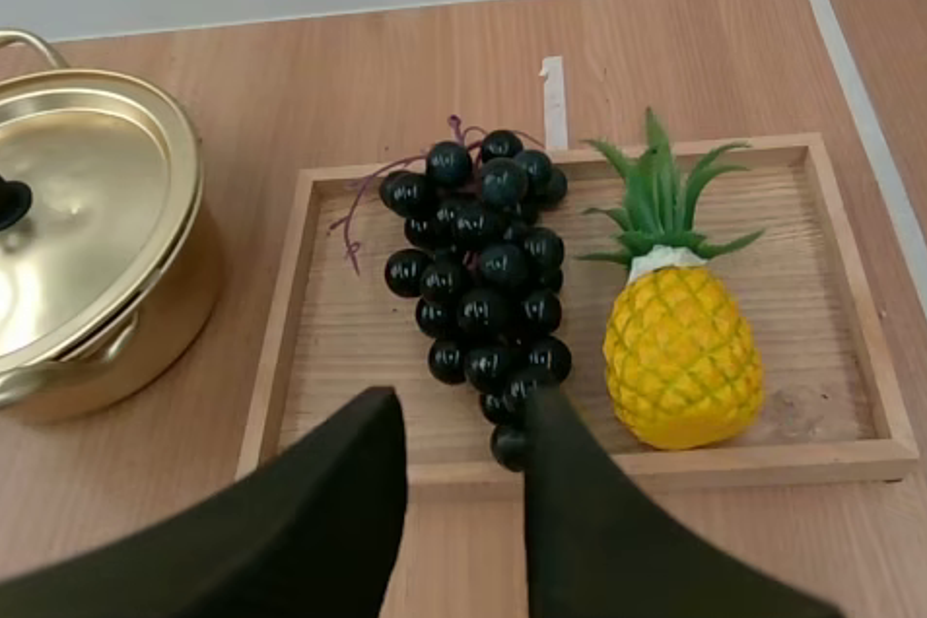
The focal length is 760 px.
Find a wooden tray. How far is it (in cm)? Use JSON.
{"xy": [830, 426], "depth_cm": 30.1}
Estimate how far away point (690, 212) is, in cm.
31.1
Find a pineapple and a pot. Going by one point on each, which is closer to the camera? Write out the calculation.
Pineapple: at (685, 374), depth ≈ 26.1 cm
Pot: at (70, 251), depth ≈ 30.6 cm
Compare the depths: 26.1 < 30.6
Closer to the camera: pineapple
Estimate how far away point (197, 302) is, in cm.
34.8
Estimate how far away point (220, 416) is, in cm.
33.7
